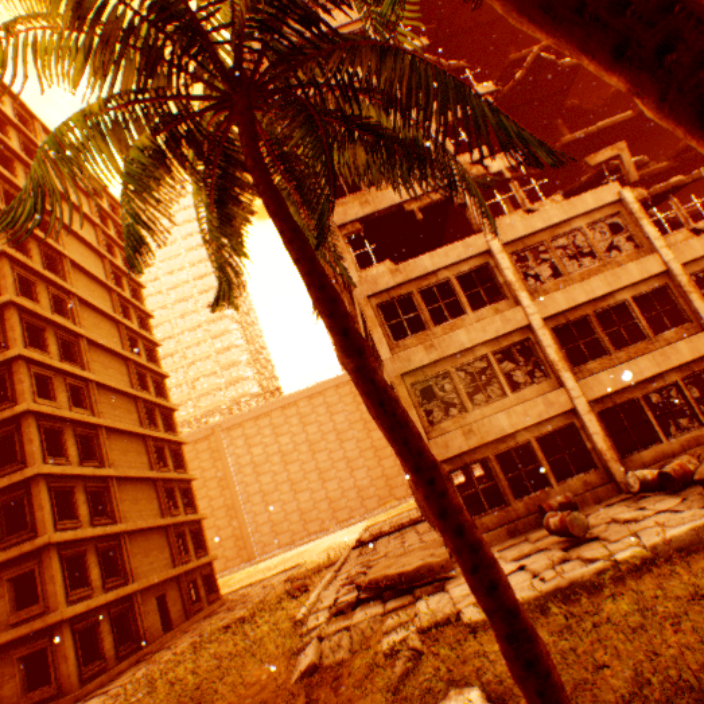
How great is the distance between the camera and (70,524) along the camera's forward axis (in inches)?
794

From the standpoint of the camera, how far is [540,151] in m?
3.58

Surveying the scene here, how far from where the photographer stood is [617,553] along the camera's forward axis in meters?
7.31

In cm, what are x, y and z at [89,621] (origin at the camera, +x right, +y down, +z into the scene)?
(-1153, 1190, 1889)

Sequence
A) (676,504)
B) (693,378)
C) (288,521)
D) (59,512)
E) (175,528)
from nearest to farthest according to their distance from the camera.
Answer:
(676,504) → (693,378) → (59,512) → (175,528) → (288,521)

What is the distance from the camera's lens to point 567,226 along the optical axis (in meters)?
15.1

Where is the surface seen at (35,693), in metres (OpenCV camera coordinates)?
(-12.50, 13.57, 16.93)

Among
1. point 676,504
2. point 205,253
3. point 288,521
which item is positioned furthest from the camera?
point 205,253

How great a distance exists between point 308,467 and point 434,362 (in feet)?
153

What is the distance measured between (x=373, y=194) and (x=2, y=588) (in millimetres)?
22442

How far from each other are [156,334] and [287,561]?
2022 inches

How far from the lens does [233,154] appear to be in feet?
16.5

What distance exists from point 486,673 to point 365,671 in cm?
288

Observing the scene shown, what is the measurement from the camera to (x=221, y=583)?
41.1 m

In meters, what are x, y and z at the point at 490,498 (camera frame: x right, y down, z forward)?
(6.75, 7.13, 20.38)

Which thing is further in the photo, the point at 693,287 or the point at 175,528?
the point at 175,528

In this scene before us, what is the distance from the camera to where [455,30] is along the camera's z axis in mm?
24610

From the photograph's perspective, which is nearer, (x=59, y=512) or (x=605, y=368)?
(x=605, y=368)

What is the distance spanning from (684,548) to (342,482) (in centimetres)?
5177

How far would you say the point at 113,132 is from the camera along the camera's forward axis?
4.37 m

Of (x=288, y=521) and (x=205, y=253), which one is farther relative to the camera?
(x=205, y=253)

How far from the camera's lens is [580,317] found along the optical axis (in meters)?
14.1

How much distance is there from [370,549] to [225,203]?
71.5 feet
